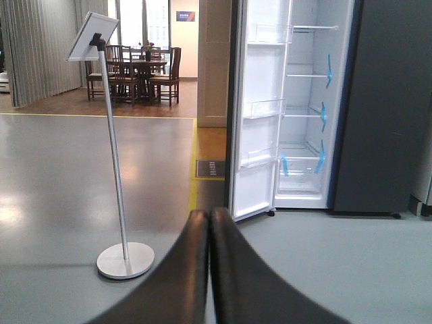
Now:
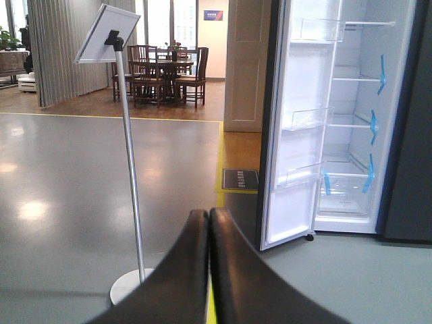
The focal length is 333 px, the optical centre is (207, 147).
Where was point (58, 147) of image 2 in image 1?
[36, 144]
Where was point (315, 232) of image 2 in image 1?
[276, 209]
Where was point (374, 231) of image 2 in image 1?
[325, 206]
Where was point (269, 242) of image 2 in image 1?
[235, 216]
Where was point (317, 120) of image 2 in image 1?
[273, 110]
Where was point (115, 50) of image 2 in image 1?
[99, 50]
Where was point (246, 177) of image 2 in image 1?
[217, 167]
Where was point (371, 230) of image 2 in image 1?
[323, 205]
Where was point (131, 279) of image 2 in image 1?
[115, 250]
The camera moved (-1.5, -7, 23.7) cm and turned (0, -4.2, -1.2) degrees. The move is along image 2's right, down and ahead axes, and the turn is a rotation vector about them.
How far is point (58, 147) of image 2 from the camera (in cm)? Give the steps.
Match in image 1: (36, 144)
Lens distortion: small
Corrected for the turn = (36, 144) rotated by (0, 4.2, 1.2) degrees = (66, 141)
Disparity in x = 66 - 58 = 8 px, too small to triangulate
Depth: about 348.1 cm
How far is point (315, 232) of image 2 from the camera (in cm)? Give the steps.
Match in image 1: (276, 209)
Lens distortion: small
Corrected for the turn = (276, 209) rotated by (0, 4.2, 1.2) degrees = (301, 212)
Disparity in y = 212 - 232 = -20 px
Pixels from centre = 212 - 147 = 65 px
Depth = (focal length * move down - pixels from centre * move ahead) / disparity = (333 * (-7) - 65 * 23.7) / (-20) = (-2331 - 1540.5) / (-20) = -3871.5 / (-20) = 193.6 cm
